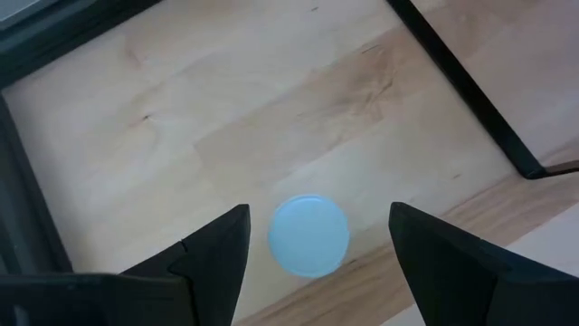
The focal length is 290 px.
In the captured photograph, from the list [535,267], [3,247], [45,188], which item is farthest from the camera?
[45,188]

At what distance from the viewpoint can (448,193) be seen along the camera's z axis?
153 millimetres

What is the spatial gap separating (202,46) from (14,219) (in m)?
0.136

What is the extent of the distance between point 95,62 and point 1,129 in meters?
0.064

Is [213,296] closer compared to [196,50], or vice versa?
[213,296]

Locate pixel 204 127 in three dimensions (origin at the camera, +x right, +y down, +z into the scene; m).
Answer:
(-0.050, -0.022, 0.169)

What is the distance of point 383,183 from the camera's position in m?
0.156

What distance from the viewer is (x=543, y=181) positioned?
0.151 m

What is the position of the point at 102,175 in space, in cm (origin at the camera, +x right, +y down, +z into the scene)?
(-10.9, 0.5, 16.7)

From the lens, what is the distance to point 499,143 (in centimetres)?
15.6

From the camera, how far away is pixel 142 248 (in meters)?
0.158

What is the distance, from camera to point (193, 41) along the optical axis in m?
0.180

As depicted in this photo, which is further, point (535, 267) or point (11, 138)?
point (11, 138)

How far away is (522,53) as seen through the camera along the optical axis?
16.5cm

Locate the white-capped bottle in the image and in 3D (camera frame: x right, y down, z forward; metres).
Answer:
(308, 236), at (0.005, 0.022, 0.091)

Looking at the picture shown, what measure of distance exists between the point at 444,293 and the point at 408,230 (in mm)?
21

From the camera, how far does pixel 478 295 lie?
62mm

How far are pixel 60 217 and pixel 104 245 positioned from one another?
0.032 m
